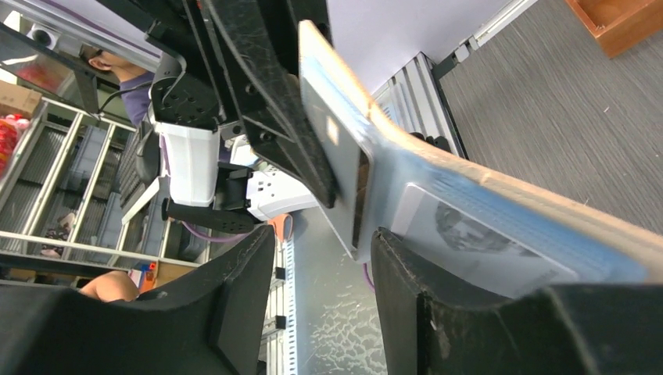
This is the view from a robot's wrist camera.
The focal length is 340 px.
Question: Which is the more faraway one, the spot at pixel column 367, row 166 or the spot at pixel column 189, row 125?
Answer: The spot at pixel column 189, row 125 is further.

Question: Verify: the spot at pixel column 338, row 280 has smaller depth from the camera than the spot at pixel column 112, row 263. Return a boolean.
Answer: True

Question: Now determine: the spot at pixel column 19, row 171 or the spot at pixel column 618, row 166, which is farther from the camera?
Answer: The spot at pixel column 19, row 171.

Question: Camera-to-spot at pixel column 170, row 238 range?
Answer: Around 3638 millimeters.

Question: how far is it the spot at pixel column 170, row 238 to the spot at pixel column 367, row 166
Answer: Roughly 3945 millimeters in a straight line.

